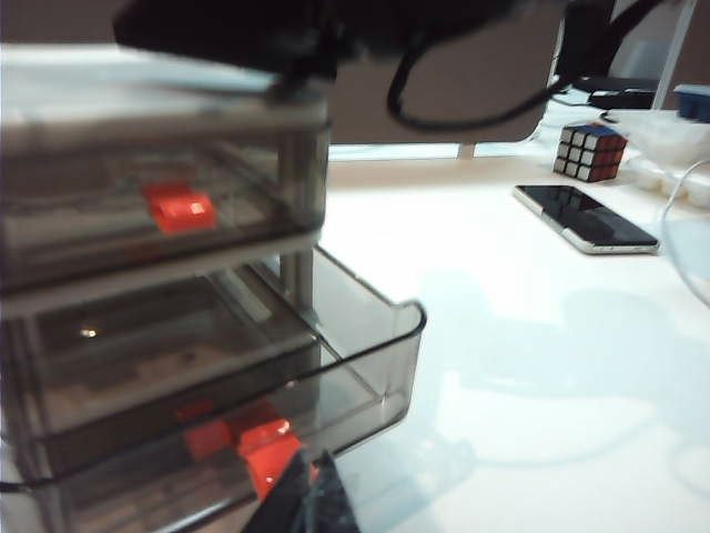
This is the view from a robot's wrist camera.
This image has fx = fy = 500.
- Is the worktop at (533, 334) more than 70 centimeters from where the picture was taken? (Y/N)
= N
- Tell me whether the point at (68, 80) is closer to the camera than the point at (418, 271). (Y/N)
= Y
- What's the distance from my viewpoint to the point at (201, 262) in centimeters?
= 18.4
- What's the range from the camera to the point at (331, 159) in centimeters?
= 68.9
- Please report the distance between the lens and the point at (403, 247). Answer in centimeters.
= 45.3
- Which sits in front relative to the camera, the point at (170, 171) or the point at (264, 81)?
= point at (170, 171)
- What distance separates the point at (68, 80) from the worktop at (533, 334) in centimeters?
= 29.1
